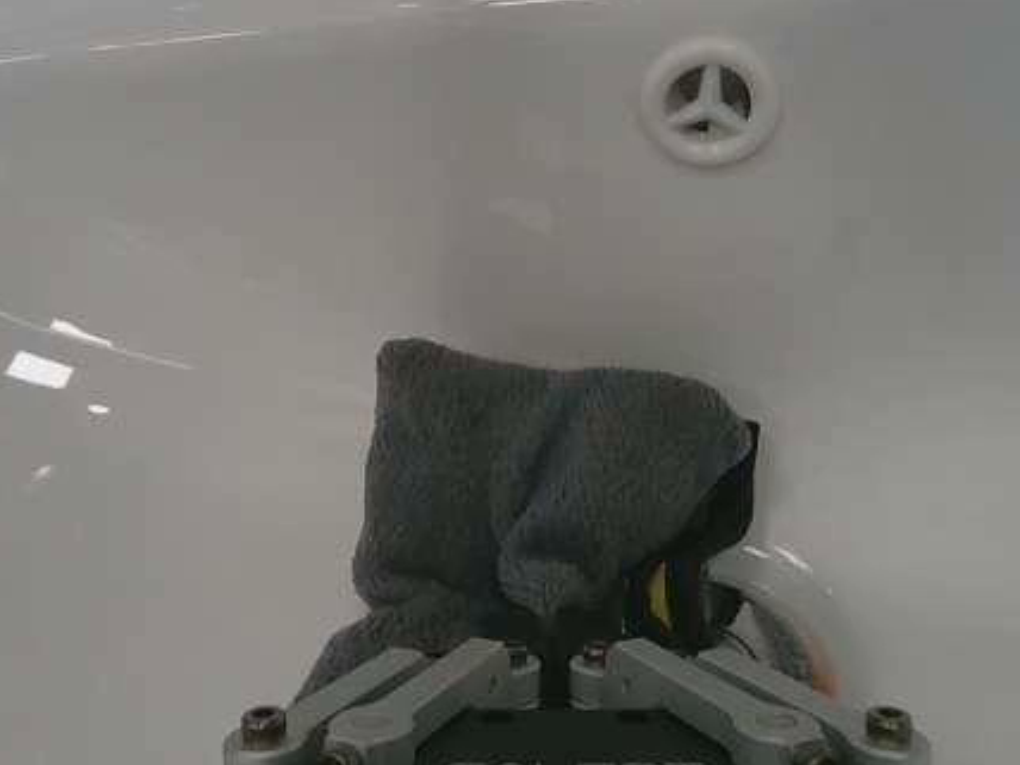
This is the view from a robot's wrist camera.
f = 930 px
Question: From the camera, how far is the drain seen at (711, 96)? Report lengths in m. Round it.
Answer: about 0.19 meters

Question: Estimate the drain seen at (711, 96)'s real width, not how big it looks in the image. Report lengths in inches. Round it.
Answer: about 1 inch

